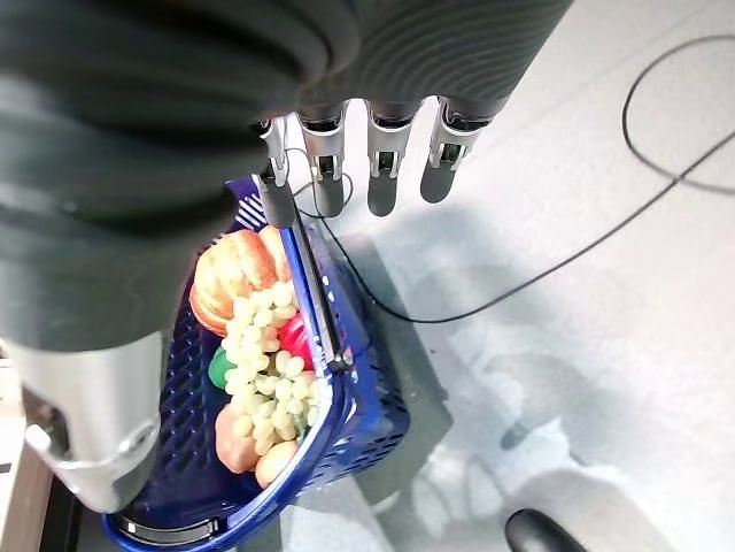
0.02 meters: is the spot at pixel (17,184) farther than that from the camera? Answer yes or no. yes
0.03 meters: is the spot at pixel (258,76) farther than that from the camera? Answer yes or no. yes
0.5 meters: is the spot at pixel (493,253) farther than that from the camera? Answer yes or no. yes
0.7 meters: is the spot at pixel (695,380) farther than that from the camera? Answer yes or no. no
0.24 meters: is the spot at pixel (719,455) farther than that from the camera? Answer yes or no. yes
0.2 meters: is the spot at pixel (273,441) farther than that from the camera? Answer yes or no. yes
